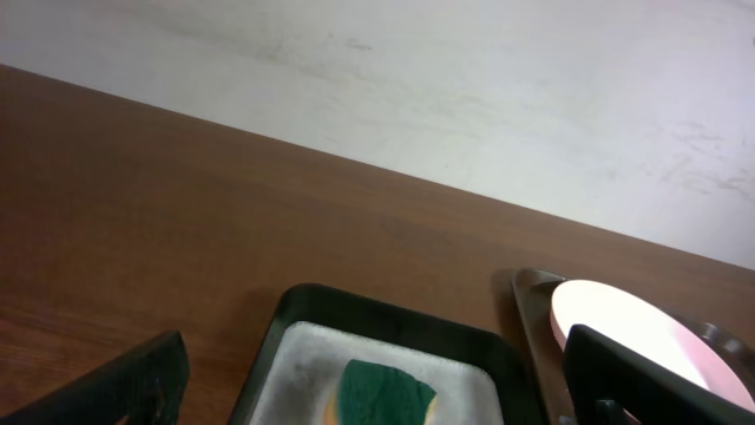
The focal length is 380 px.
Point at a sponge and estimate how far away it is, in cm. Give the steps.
Location: (381, 397)
Opposite edges: (335, 392), (434, 392)
Size in pixels = 434 - 335 = 99 px
Real size ≈ 6.5 cm
Distance from the camera = focal length · real size / size in pixels = 380 · 6.5 / 99 = 24.9 cm
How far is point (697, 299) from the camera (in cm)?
54.7
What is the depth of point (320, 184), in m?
0.523
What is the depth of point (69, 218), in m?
0.339
